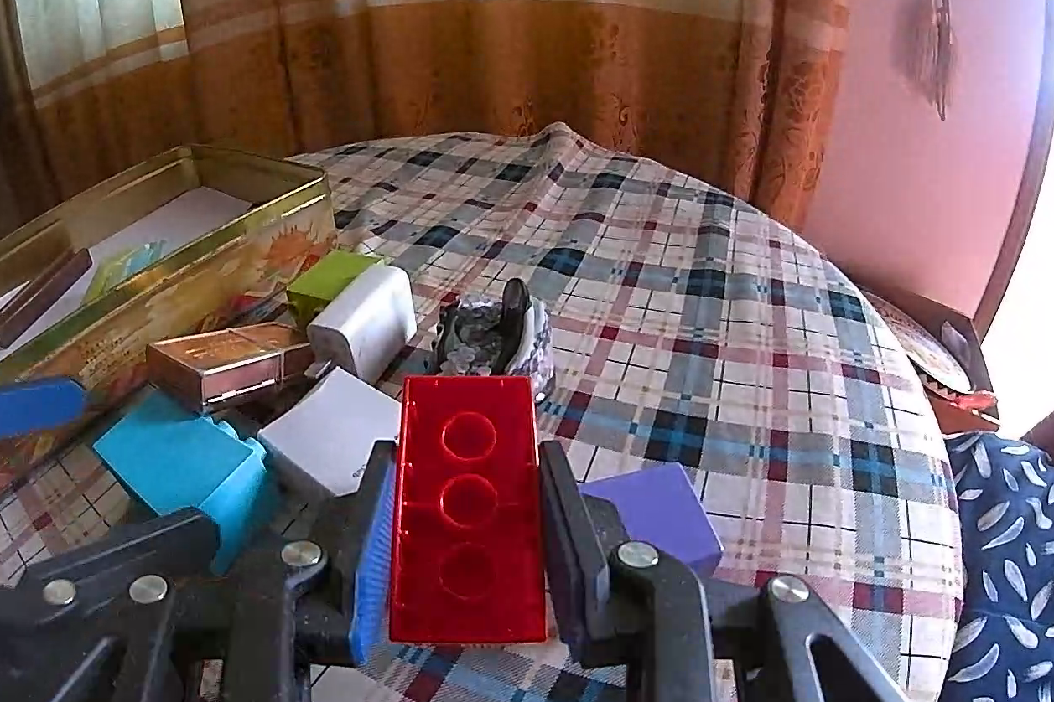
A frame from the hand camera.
If the red translucent brick at (469, 580) and the white charger at (366, 322) were slid sideways until both sat on one line of sight from the camera, which would be hidden behind the other, the red translucent brick at (469, 580) or the white charger at (366, 322)?
The white charger.
Suppose the gripper picks items starting from the bottom of the frame and working up. Which of the small green block at (329, 277) or the red translucent brick at (469, 580) does it pick first?
The red translucent brick.
If the small green block at (329, 277) is the target, which direction of camera turn would correct the aim, right or left?
Left.
